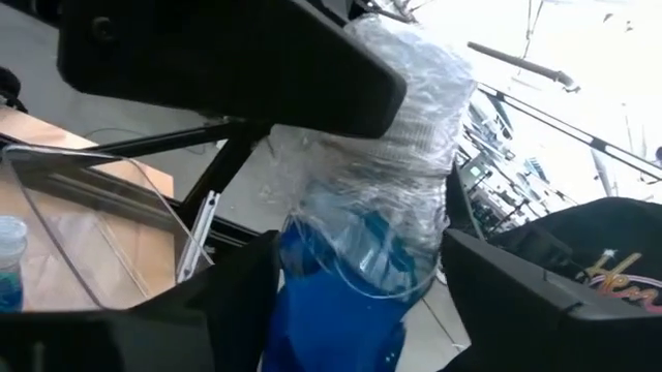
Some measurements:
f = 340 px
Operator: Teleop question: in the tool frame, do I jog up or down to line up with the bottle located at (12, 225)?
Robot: Down.
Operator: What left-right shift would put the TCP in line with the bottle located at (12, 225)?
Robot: Left: 22.5cm.
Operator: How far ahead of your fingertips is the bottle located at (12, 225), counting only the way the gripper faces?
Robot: Around 10.3cm.
